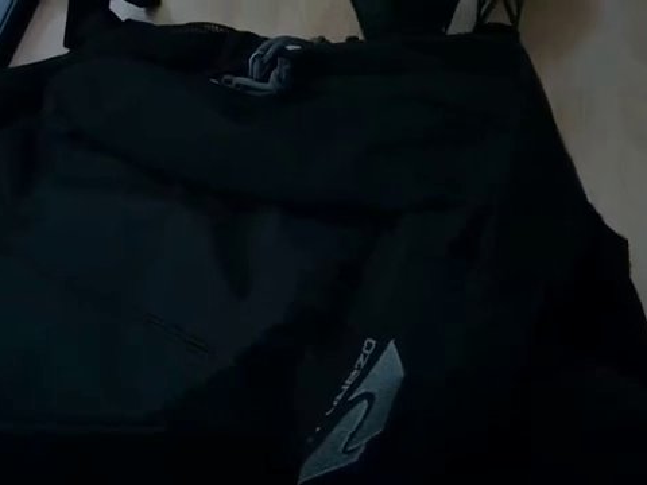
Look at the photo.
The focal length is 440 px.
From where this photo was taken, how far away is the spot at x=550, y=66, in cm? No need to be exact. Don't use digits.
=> Twenty-three centimetres.
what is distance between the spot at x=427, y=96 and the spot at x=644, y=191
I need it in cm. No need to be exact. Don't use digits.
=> Eleven centimetres.
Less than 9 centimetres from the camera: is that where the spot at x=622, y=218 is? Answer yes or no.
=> No.
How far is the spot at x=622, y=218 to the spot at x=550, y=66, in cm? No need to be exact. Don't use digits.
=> Nine centimetres.
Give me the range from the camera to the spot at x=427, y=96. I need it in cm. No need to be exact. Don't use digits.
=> Twenty-two centimetres.
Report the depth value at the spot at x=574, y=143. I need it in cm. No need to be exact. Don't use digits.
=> Twenty-one centimetres.
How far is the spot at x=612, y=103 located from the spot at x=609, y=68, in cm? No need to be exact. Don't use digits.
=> Two centimetres.
